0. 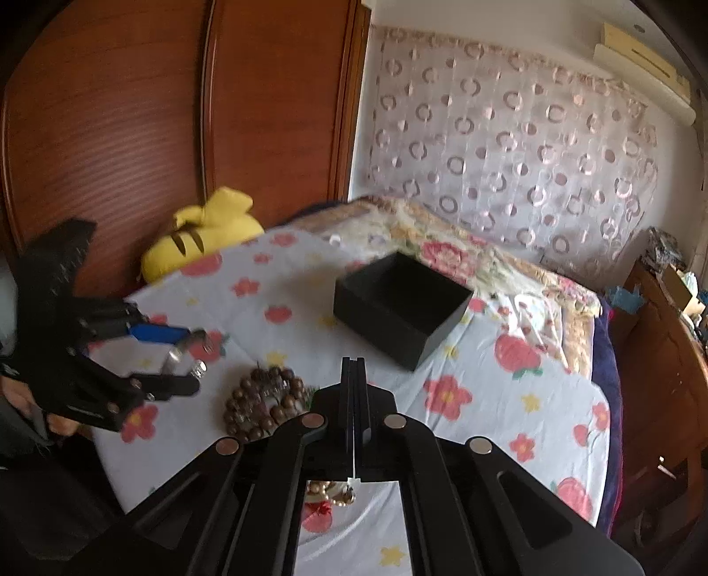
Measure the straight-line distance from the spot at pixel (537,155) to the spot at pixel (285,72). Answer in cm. About 162 cm.
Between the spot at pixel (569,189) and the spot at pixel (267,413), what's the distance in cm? About 208 cm.
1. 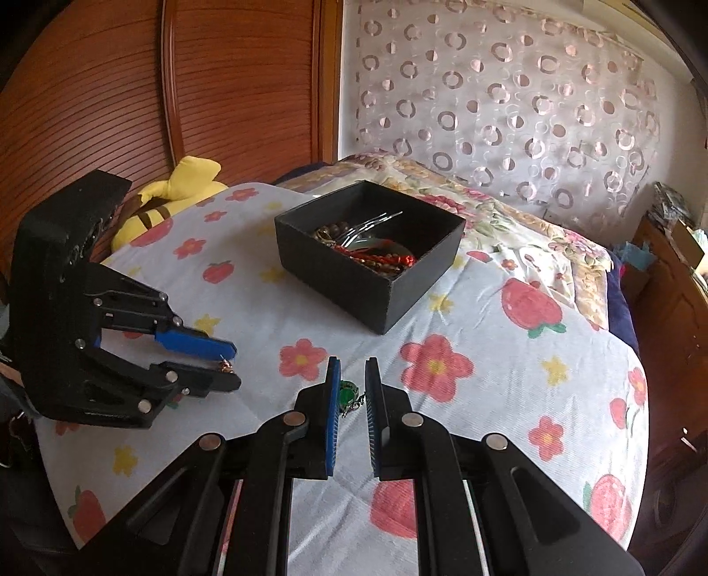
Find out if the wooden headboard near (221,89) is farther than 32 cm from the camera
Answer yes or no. Yes.
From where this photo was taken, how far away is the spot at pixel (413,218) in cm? About 26 cm.
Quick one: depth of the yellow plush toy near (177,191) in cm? About 56 cm.
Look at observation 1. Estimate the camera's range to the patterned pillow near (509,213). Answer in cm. About 100 cm.
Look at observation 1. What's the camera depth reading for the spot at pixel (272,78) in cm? About 77 cm.
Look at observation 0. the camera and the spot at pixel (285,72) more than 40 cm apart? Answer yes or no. Yes.
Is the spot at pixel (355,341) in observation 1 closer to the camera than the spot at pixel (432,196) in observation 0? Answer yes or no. Yes.
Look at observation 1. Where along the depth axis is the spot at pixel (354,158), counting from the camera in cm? About 123 cm.
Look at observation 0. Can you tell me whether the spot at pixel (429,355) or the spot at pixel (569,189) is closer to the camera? The spot at pixel (429,355).
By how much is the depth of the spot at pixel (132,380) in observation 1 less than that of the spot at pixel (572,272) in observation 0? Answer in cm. 141 cm.
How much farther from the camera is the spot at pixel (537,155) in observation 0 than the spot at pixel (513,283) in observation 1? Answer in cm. 108 cm.
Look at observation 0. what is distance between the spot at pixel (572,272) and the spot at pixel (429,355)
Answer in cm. About 198 cm.
